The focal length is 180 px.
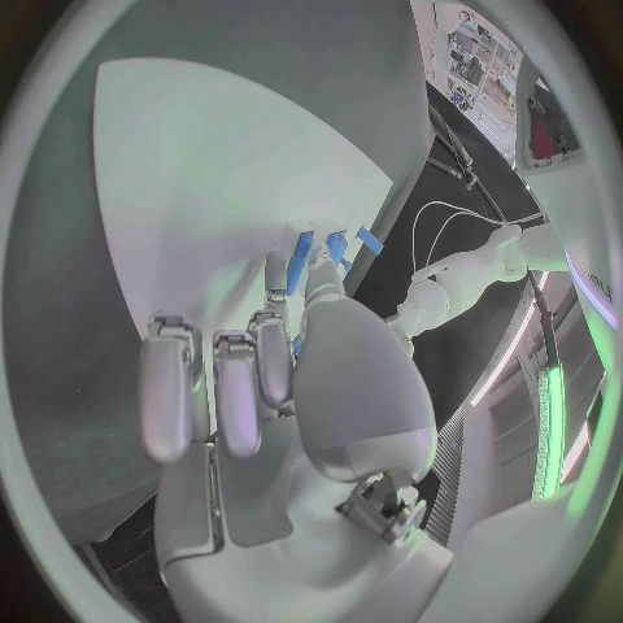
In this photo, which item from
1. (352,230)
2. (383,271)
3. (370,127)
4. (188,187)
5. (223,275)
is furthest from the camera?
(383,271)

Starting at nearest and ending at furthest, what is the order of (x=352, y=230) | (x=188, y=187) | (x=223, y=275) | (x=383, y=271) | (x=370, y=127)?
(x=188, y=187) → (x=223, y=275) → (x=370, y=127) → (x=352, y=230) → (x=383, y=271)

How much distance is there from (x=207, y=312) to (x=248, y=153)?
83mm

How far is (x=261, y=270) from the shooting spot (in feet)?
0.437

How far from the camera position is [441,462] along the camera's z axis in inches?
37.81

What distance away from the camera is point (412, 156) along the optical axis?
0.289 metres

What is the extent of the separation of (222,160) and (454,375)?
1220 mm

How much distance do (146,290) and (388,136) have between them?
26.4 centimetres

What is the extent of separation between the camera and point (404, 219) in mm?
620

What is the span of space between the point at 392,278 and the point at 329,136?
0.733 m

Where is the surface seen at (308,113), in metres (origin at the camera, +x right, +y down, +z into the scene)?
(0.002, -0.092, 0.078)

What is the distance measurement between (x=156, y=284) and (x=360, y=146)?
18.2 centimetres

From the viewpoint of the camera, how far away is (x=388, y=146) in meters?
0.176

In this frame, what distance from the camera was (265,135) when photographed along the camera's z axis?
70mm

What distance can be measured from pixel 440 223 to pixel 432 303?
47.0 centimetres

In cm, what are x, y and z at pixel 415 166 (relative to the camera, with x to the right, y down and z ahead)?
(31.4, -32.6, 37.6)

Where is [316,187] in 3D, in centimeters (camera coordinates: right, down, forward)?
(0.9, -7.7, 12.4)

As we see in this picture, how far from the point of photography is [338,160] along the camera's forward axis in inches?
4.84

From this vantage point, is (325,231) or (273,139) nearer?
(273,139)

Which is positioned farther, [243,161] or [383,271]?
[383,271]

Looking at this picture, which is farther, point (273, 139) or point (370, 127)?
point (370, 127)

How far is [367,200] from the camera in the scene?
224 mm

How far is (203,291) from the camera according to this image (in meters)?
0.097
